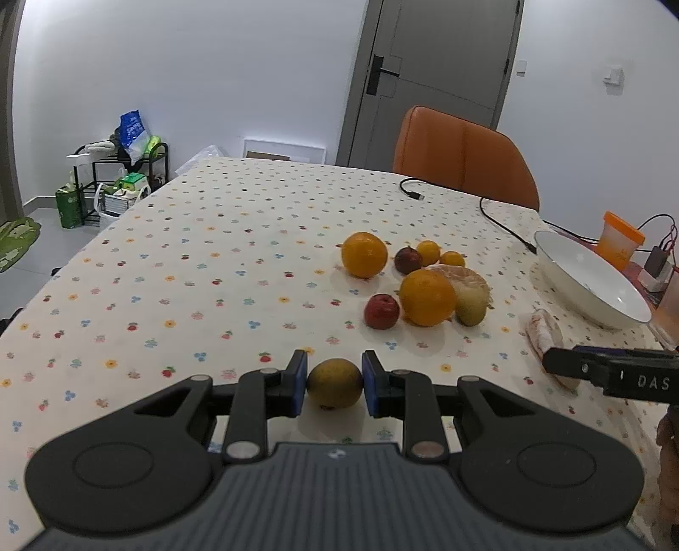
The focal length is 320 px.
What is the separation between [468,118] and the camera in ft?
4.965

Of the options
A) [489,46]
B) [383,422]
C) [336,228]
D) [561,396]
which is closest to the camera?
[383,422]

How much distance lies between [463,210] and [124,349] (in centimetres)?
49.3

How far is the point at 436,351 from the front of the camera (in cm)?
20.2

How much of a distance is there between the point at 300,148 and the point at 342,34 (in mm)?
686

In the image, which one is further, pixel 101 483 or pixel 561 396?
pixel 561 396

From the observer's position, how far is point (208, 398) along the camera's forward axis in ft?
0.280

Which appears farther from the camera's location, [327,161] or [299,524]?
[327,161]

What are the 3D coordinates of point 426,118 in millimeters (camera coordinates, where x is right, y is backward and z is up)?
(201, -619, 370)

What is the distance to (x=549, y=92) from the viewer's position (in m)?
1.043

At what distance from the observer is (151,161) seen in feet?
4.586

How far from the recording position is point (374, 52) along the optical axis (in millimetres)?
1312

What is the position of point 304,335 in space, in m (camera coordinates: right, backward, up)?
(-0.020, -0.196, -0.032)

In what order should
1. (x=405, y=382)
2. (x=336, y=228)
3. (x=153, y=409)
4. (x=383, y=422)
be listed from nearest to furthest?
(x=153, y=409) → (x=405, y=382) → (x=383, y=422) → (x=336, y=228)

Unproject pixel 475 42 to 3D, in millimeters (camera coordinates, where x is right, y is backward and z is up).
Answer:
(771, -1248, 1340)

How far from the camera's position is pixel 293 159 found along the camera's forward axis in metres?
1.618

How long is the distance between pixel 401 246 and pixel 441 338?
0.449ft

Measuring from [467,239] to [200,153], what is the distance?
1.510 meters

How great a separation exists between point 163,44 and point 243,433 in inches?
78.63

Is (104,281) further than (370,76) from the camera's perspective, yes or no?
No

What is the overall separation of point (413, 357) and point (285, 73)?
1.674 meters

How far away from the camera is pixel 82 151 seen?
1275 millimetres

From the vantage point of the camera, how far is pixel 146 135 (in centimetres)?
140.5
